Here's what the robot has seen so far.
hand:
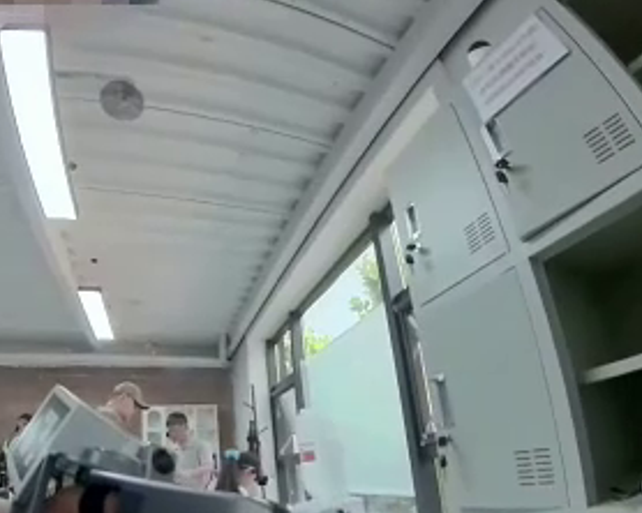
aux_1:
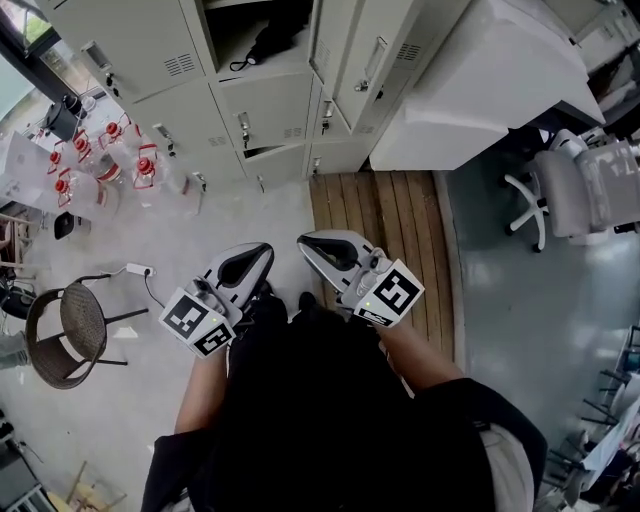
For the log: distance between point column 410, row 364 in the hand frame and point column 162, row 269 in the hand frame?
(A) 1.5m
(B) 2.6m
B
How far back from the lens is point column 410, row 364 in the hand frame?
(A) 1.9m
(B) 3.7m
A
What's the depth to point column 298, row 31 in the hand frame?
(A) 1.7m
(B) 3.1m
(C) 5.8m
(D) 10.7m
A
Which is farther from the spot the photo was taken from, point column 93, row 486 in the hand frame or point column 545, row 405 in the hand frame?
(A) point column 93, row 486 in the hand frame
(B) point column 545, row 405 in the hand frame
B
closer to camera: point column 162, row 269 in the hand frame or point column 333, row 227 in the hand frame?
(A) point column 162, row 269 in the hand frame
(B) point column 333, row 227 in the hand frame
B
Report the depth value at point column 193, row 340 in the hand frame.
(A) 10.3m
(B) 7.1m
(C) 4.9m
C
